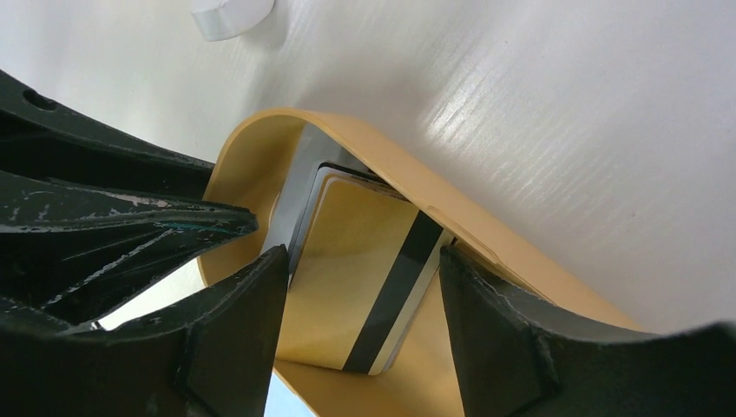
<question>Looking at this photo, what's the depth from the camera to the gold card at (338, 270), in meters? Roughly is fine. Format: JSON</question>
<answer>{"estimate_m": 0.15}</answer>
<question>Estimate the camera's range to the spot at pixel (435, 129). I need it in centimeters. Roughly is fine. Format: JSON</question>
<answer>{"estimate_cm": 15}</answer>
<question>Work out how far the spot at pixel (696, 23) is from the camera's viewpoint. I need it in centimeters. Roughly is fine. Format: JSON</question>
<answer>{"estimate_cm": 11}</answer>
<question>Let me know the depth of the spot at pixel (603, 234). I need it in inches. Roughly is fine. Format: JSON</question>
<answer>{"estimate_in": 5}</answer>
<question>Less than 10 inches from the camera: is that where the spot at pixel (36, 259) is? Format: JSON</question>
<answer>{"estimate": true}</answer>
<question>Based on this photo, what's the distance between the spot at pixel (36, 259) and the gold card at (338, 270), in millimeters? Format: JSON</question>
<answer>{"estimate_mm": 103}</answer>
